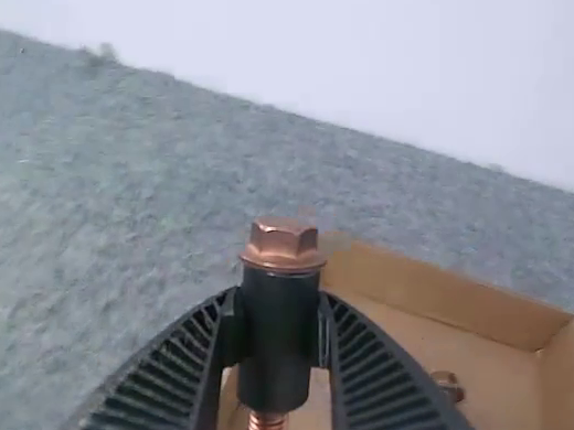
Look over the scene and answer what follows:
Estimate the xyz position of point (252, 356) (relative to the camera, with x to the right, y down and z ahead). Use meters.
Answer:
(-0.008, 0.033, 0.117)

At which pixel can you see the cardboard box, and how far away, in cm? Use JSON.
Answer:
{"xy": [464, 293], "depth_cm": 26.4}

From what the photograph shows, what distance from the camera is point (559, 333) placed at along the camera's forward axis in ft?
0.847

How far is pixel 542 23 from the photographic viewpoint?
0.311m

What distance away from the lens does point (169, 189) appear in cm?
34.9

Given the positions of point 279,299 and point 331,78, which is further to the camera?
point 331,78

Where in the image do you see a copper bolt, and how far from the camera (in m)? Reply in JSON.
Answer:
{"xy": [282, 246], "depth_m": 0.112}

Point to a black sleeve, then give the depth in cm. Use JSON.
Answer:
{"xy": [273, 347], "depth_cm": 11.4}

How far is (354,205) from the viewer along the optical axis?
347 mm

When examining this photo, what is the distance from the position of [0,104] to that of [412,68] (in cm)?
33.1

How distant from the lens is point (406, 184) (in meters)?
0.365

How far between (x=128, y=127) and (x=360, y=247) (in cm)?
22.5

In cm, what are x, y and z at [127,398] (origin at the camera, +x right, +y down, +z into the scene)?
(-2.7, 3.1, 8.6)

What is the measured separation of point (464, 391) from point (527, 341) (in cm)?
4.8

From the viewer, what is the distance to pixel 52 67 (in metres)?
0.450

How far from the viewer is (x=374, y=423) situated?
8.2 cm

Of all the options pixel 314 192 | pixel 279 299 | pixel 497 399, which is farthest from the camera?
pixel 314 192

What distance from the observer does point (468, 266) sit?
314 mm

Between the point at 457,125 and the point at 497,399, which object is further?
the point at 457,125

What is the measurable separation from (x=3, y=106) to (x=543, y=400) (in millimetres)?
431
